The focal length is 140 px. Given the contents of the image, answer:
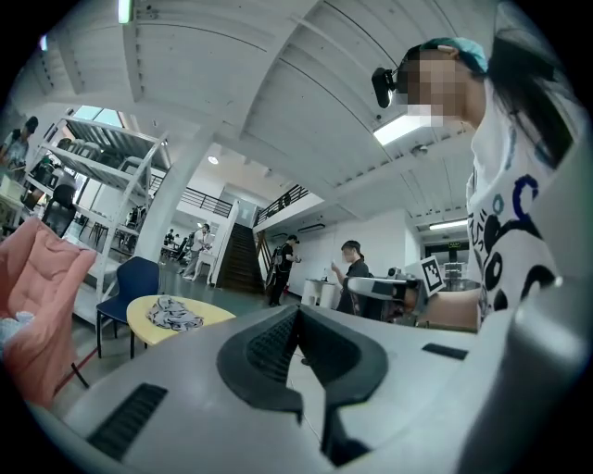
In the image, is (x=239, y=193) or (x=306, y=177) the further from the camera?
(x=239, y=193)

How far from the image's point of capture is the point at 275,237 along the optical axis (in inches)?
230.40

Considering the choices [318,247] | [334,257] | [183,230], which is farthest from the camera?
[183,230]

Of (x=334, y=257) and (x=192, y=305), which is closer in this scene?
(x=192, y=305)

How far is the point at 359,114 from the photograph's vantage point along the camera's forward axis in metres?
1.234

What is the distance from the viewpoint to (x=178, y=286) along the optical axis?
2070 millimetres

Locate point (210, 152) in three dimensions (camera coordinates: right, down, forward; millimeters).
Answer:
(-4249, -4172, 5681)

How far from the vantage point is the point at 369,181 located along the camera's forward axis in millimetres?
2085

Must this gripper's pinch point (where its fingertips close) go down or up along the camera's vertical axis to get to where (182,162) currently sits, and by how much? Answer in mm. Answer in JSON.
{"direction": "up", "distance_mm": 944}

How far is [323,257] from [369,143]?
10.233ft

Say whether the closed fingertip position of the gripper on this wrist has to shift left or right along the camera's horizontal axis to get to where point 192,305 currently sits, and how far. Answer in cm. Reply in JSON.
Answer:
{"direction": "left", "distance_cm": 66.5}

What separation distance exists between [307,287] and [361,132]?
3555 millimetres

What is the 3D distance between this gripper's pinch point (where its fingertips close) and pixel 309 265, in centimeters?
438.8

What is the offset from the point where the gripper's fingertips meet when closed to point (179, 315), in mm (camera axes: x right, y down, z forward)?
(-500, 282, 326)

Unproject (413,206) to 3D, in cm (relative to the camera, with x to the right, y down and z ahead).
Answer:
(257.6, -63.8, 249.7)

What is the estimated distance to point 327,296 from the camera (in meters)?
3.031

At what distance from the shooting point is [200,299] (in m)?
1.933

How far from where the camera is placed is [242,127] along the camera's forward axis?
1542 millimetres

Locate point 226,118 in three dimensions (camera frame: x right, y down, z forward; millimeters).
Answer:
(-1028, -1731, 1568)

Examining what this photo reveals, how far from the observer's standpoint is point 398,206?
264.9 centimetres

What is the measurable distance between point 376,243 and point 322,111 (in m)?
2.703

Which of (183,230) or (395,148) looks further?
(183,230)

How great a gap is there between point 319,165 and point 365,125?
3.303 feet

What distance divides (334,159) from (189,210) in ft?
22.355

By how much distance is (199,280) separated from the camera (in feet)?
10.245

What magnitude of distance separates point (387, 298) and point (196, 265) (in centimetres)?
389.2

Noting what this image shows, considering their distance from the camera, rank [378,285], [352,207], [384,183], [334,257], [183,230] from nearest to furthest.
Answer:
[378,285], [384,183], [352,207], [334,257], [183,230]
